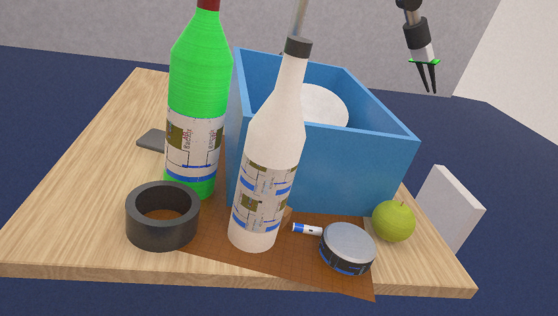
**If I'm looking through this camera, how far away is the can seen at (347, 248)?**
48.9 centimetres

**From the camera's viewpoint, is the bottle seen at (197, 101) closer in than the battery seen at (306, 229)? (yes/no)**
yes

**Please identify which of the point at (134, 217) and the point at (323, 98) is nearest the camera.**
the point at (134, 217)

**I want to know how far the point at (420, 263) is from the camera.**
55.0 centimetres

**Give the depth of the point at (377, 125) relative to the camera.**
66.7 centimetres

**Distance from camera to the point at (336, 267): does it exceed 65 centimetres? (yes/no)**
no

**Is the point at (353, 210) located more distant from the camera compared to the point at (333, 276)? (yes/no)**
yes

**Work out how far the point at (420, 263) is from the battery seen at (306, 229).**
19.9 centimetres

